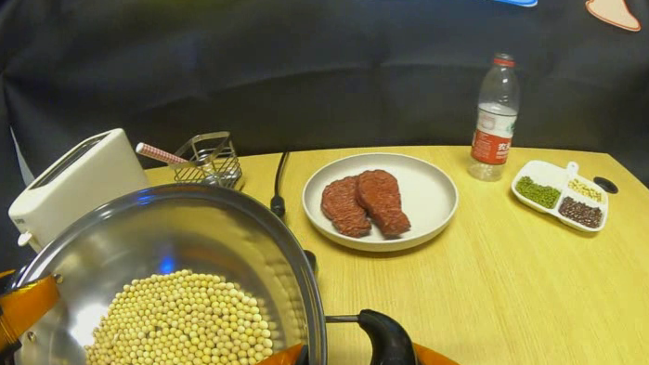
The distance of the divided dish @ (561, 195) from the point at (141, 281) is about 54.6 cm.
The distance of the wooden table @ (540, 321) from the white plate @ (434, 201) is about 22.8 cm.
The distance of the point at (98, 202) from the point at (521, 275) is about 53.1 cm.
